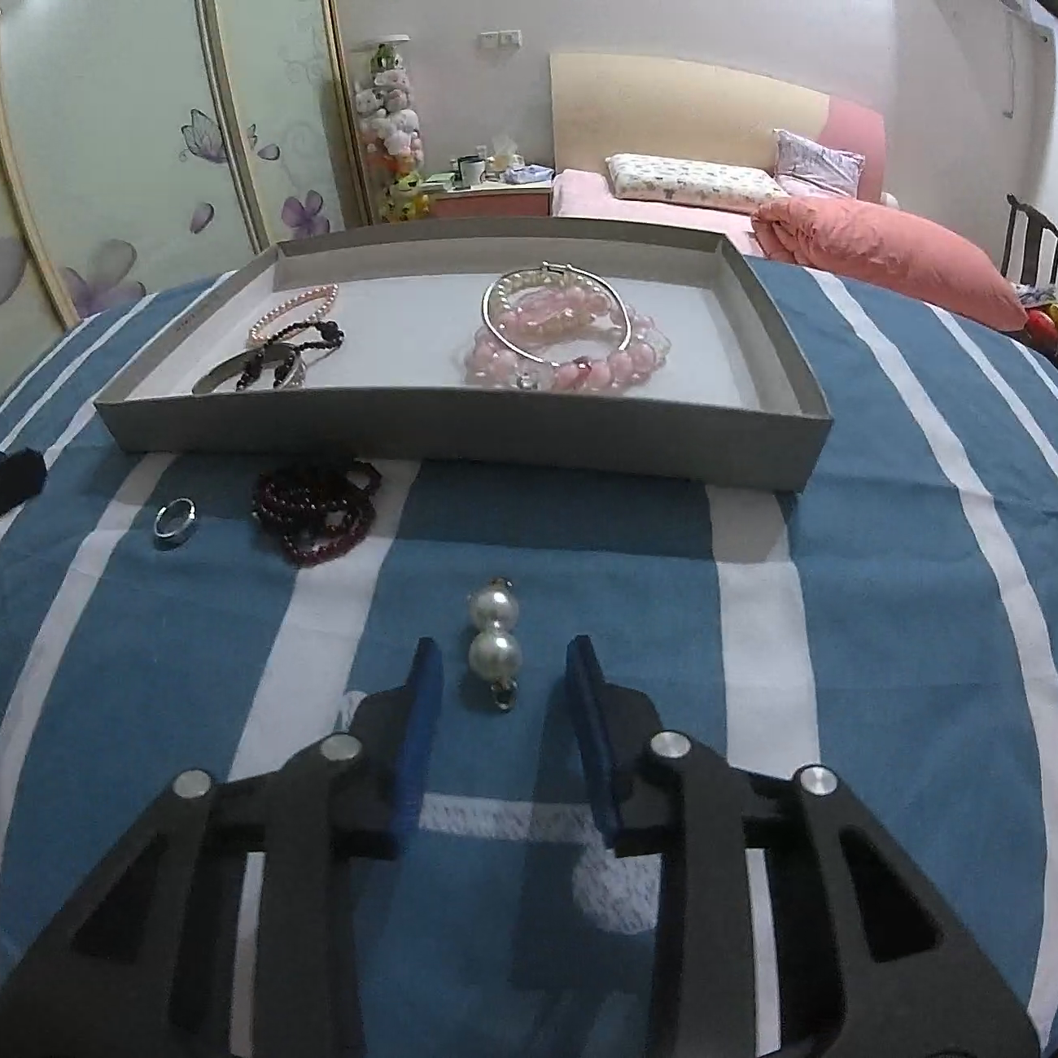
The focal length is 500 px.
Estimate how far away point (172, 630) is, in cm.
14.1
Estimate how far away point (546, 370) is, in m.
0.196
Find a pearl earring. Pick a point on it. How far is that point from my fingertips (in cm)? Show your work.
Where the fingertips would meet: pixel (509, 669), depth ≈ 12.9 cm
Pearl earring: pixel (496, 659), depth ≈ 12.1 cm
Forward = object depth - fingertip depth = 12.1 - 12.9 = -0.8 cm
Right of the fingertips ≈ -0.3 cm
Down from the fingertips ≈ -0.5 cm
Distance = √(forward² + right² + down²) = √((-0.8)² + (-0.3)² + (-0.5)²) = 1.0 cm
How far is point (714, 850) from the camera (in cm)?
5.2
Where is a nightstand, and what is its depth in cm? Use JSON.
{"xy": [482, 200], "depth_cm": 158.6}
